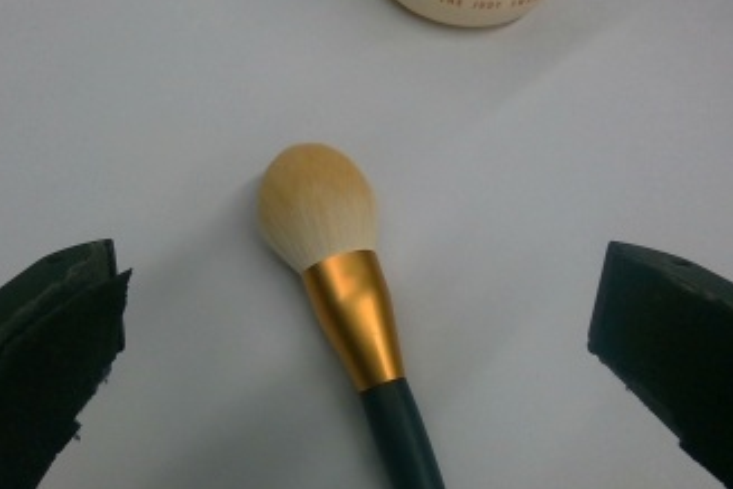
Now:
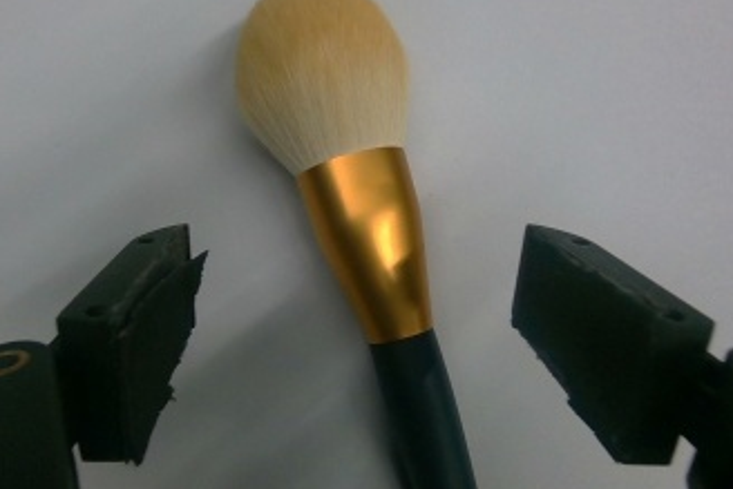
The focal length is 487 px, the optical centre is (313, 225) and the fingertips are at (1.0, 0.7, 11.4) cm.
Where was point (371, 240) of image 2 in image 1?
[355, 313]
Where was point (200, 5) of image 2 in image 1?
[230, 165]
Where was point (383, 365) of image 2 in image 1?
[369, 407]
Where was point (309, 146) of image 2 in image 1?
[309, 251]
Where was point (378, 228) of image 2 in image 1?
[361, 304]
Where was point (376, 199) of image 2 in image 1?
[358, 284]
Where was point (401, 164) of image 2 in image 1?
[373, 261]
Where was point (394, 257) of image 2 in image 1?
[374, 325]
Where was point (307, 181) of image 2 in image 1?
[309, 276]
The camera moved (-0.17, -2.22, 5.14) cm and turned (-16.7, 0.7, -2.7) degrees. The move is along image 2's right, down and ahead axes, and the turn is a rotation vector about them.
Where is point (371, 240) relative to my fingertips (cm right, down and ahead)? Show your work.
In image 1: (355, 313)
Lens distortion: small
Corrected for the turn = (355, 313) rotated by (16.7, -0.7, 2.7) degrees = (348, 172)
Shift in y = 172 - 240 = -68 px
Pixels from centre = 172 - 225 = -53 px
Depth = (focal length * move down - pixels from centre * move ahead) / shift = (487 * (-2.22) - (-53) * 5.14) / (-68) = (-1081.14 - (-272.42)) / (-68) = -808.72 / (-68) = 11.9 cm
Right of the camera = (x - centre x) * depth / focal length = (371 - 313) * 11.9 / 487 = 1.4 cm
Down from the camera = (y - centre y) * depth / focal length = (240 - 225) * 11.9 / 487 = 0.4 cm
From the fingertips = (right, down, depth) - fingertips = (1.4, 0.4, 11.9) - (1.0, 0.7, 11.4) = (0.4, -0.3, 0.5) cm
Between the fingers? maybe
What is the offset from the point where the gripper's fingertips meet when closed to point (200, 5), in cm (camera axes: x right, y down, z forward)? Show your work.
In image 1: (230, 165)
Lens distortion: small, but the point shifts too little to triangulate reliably
Depth ~ 15.2 cm
Right of the camera = (x - centre x) * depth / focal length = (200 - 313) * 15.2 / 487 = -3.5 cm
Down from the camera = (y - centre y) * depth / focal length = (5 - 225) * 15.2 / 487 = -6.9 cm
From the fingertips = (right, down, depth) - fingertips = (-3.5, -6.9, 15.2) - (1.0, 0.7, 11.4) = (-4.5, -7.6, 3.8) cm
Between the fingers? no
